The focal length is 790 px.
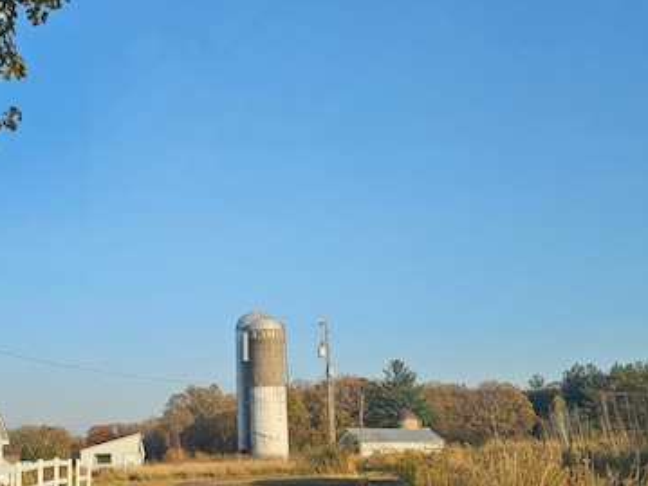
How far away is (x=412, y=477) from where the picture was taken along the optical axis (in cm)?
1546

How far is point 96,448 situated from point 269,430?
22838 mm

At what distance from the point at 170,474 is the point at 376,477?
473 inches

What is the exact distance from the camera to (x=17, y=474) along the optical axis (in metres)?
15.2

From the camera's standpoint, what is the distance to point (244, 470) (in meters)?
37.1

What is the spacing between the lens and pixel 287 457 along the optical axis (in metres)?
42.8

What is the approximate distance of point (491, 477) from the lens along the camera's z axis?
38.5 ft

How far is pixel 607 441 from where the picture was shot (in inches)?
568

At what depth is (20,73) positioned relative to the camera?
6.67 metres

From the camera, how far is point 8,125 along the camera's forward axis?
24.5ft

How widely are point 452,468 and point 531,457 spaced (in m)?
2.27

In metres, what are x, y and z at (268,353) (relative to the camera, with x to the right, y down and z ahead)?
(-3.27, 6.39, 45.71)

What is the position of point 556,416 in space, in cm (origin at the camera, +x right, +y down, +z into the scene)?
(470, 356, 1680)

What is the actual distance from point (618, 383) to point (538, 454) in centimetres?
7293

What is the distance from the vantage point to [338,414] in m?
79.6

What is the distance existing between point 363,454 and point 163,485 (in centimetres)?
1518

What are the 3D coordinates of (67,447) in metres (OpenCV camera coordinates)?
(-23.43, 18.70, 69.76)
